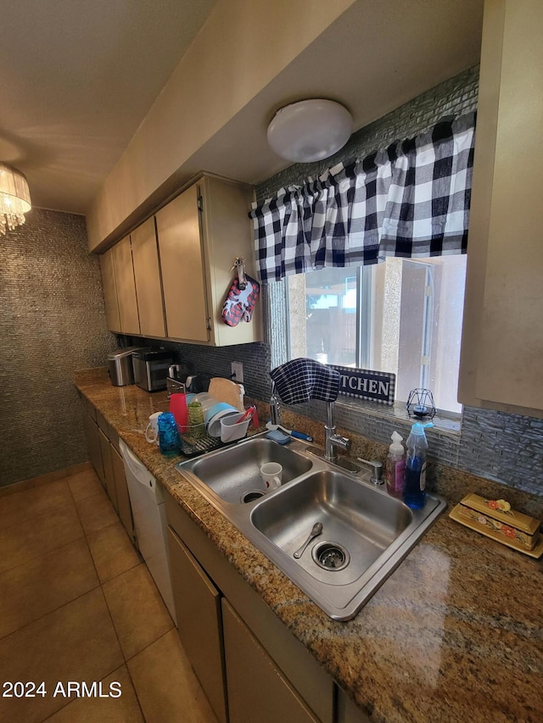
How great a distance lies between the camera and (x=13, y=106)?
4.11ft

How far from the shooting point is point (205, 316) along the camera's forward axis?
1382mm

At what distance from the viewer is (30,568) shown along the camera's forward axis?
1.75 meters

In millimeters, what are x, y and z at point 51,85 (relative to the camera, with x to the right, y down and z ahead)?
(-869, -1091, 1150)

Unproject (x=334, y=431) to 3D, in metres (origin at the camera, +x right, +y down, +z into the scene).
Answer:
(0.25, 0.27, 1.15)

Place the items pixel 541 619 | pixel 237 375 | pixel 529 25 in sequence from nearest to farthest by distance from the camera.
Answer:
pixel 529 25 < pixel 541 619 < pixel 237 375

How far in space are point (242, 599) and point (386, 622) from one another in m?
0.38

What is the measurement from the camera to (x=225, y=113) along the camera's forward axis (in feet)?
3.02

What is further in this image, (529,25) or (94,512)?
(94,512)

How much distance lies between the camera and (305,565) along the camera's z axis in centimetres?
86

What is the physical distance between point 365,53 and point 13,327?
113 inches

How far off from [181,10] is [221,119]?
0.32 meters

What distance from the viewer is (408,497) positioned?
0.86 meters

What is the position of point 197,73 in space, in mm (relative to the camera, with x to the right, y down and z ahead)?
(-258, -1004, 1015)

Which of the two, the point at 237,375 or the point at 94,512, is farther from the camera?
the point at 94,512

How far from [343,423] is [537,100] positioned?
98 cm

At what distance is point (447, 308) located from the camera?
3.22 feet

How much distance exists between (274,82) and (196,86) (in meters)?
0.44

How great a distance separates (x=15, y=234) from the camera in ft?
7.56

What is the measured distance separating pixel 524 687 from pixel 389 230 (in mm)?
1035

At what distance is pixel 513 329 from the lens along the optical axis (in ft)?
1.60

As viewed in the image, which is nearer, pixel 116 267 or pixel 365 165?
pixel 365 165

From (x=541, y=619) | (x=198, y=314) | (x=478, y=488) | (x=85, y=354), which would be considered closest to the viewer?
(x=541, y=619)
